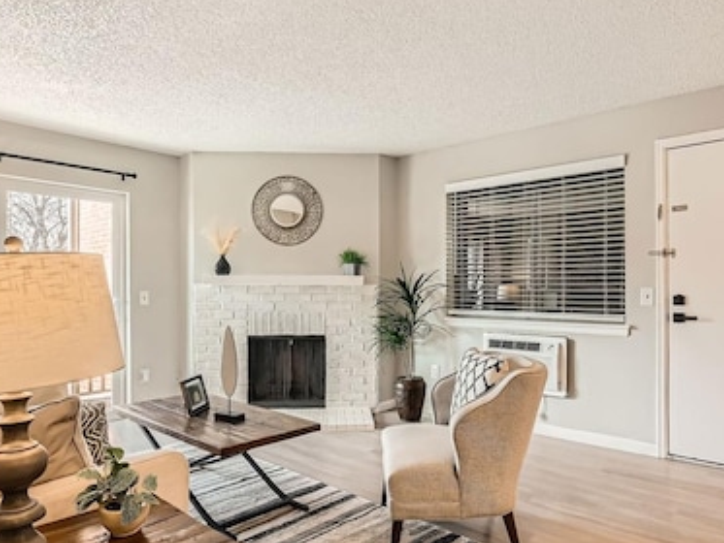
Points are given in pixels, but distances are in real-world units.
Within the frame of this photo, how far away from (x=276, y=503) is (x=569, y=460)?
1965mm

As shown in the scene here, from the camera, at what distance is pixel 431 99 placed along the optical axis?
11.8ft

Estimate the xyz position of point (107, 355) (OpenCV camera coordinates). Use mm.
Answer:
(-485, 164, 1036)

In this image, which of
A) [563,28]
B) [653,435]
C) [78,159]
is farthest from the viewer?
[78,159]

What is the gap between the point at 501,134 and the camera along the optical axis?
14.5 ft

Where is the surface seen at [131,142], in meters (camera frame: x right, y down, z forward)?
(-1.98, -1.10, 4.75)

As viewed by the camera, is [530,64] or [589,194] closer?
[530,64]

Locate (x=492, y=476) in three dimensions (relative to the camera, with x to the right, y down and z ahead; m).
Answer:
(0.54, 0.85, 2.18)

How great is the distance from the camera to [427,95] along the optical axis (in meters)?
3.52

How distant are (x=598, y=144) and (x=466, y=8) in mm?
1936

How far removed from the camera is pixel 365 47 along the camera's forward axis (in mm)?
2832

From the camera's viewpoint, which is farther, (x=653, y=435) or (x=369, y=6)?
(x=653, y=435)

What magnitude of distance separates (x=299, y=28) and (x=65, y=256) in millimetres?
1972

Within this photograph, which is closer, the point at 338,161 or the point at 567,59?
the point at 567,59

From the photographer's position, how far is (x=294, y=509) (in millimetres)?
2752

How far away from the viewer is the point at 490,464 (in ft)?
7.13

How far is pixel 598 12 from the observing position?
2.47m

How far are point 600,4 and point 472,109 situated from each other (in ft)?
4.65

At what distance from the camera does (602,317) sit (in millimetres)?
3829

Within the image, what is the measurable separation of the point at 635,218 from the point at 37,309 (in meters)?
3.69

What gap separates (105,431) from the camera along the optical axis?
1974 millimetres

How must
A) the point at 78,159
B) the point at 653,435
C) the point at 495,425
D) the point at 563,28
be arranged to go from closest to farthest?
the point at 495,425 < the point at 563,28 < the point at 653,435 < the point at 78,159

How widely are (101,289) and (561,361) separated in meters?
3.58
